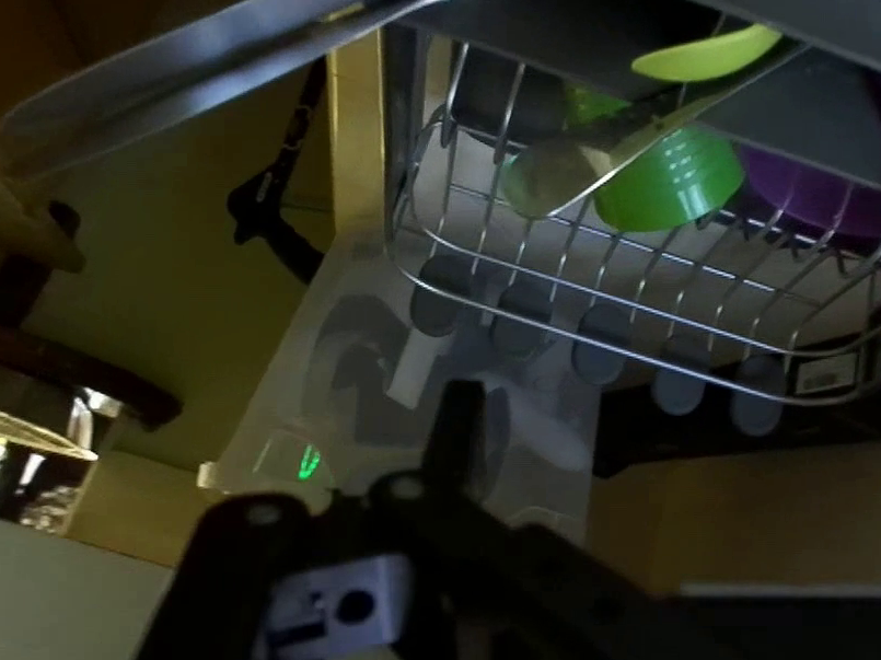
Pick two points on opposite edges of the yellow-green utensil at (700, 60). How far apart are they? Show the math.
True span ≈ 3.8 cm
Edges: (645, 76), (781, 37)
Span in the image = √((781 - 645)² + (76 - 37)²) = 141 px
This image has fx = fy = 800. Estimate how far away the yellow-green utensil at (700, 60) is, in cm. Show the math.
Distance from the camera = focal length · true span / span in the image = 800 · 3.8 / 141 = 21.6 cm
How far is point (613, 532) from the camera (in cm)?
118.0
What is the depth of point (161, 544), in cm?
109.4
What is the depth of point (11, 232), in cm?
103.4
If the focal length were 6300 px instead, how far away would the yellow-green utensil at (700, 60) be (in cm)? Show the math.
Distance from the camera = focal length · true span / span in the image = 6300 · 3.8 / 141 = 169.8 cm
